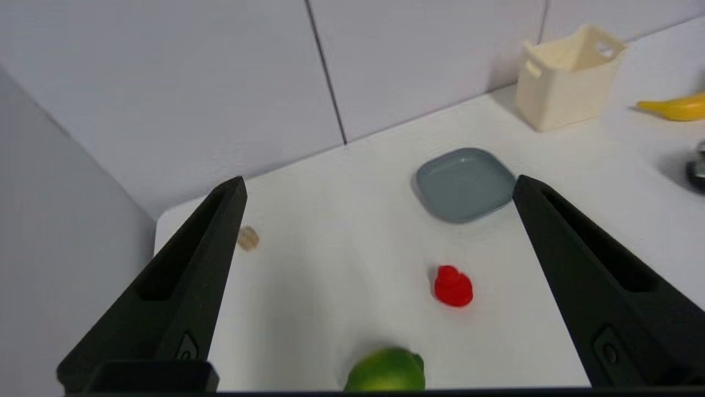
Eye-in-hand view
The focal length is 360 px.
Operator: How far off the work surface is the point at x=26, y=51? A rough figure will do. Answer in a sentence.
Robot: Its height is 30 centimetres.
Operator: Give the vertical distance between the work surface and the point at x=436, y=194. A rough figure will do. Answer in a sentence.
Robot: Its height is 0 centimetres.
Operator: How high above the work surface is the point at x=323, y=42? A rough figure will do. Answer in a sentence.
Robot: Its height is 19 centimetres.
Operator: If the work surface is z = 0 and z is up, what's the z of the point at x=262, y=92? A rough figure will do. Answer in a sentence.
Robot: Its height is 15 centimetres.
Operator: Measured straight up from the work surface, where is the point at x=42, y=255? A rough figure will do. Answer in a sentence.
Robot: Its height is 17 centimetres.
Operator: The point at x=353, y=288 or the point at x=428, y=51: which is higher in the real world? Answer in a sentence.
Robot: The point at x=428, y=51 is higher.
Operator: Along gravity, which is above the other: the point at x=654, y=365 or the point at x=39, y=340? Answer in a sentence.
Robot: It's the point at x=654, y=365.
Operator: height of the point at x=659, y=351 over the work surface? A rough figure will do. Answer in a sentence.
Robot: Its height is 36 centimetres.
